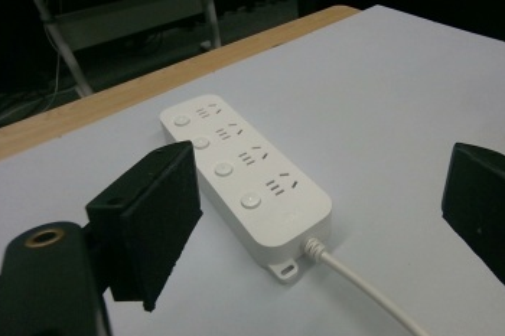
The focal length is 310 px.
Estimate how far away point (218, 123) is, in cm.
30.5
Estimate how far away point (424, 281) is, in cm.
22.5
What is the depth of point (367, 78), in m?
0.433
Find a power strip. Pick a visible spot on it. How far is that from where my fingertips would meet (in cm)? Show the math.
Where the fingertips would meet: at (327, 191), depth ~ 11.2 cm
Power strip: at (274, 205), depth ~ 23.5 cm
Forward = object depth - fingertip depth = 23.5 - 11.2 = 12.3 cm
Right of the fingertips ~ -2.7 cm
Down from the fingertips ~ 1.8 cm
Distance = sqrt(forward**2 + right**2 + down**2) = sqrt(12.3**2 + (-2.7)**2 + 1.8**2) = 12.7 cm
